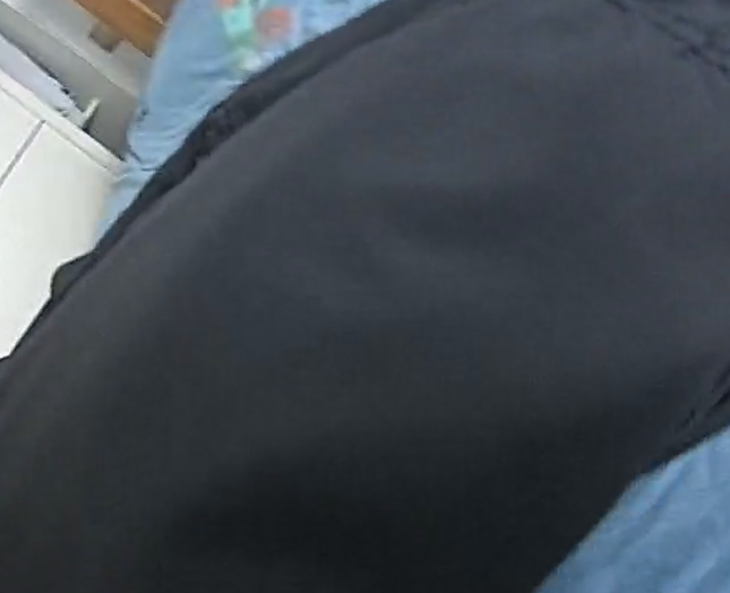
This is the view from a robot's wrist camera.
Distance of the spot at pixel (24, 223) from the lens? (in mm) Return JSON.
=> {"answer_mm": 1487}
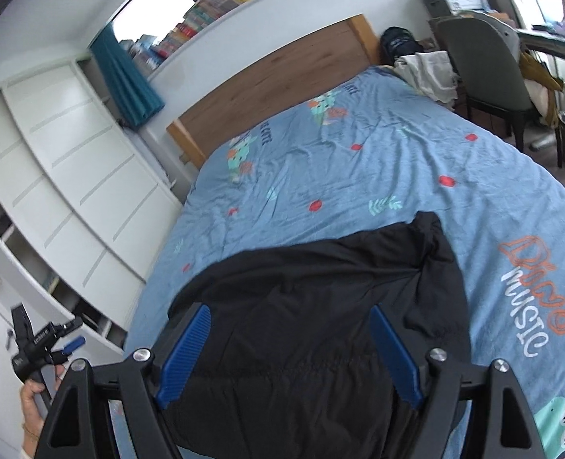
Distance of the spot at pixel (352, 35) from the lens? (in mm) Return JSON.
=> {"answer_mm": 1099}
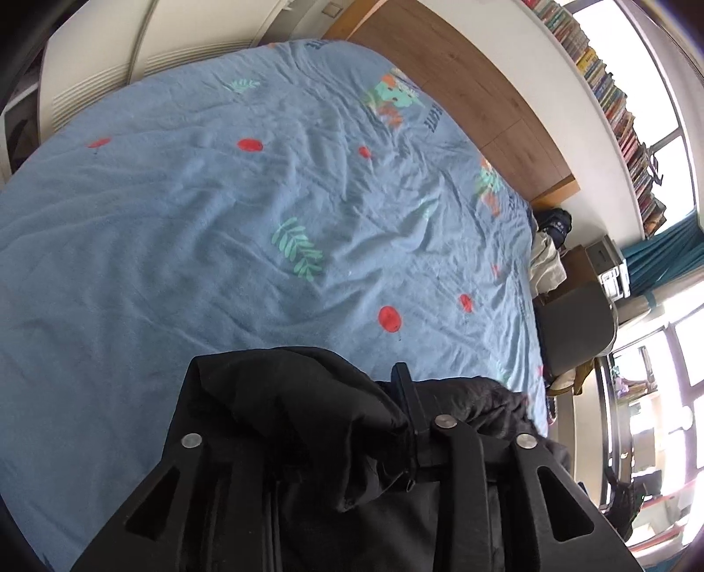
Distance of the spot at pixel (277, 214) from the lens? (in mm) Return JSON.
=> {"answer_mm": 342}
